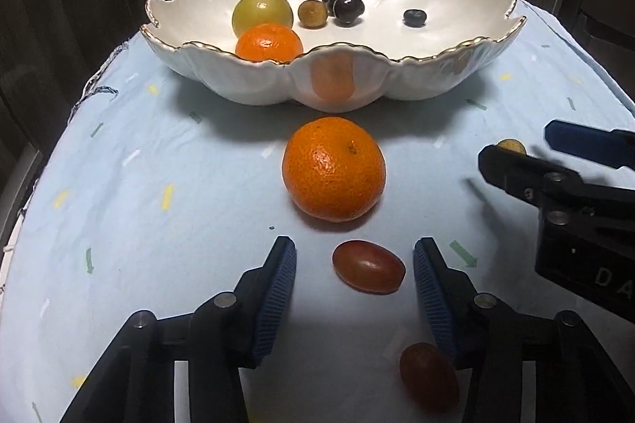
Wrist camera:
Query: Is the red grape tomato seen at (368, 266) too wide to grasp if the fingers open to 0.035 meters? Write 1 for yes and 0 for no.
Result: 0
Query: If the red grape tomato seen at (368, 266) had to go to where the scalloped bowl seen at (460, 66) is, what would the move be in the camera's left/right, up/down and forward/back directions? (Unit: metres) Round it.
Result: right 0.05 meters, up 0.09 meters, forward 0.02 meters
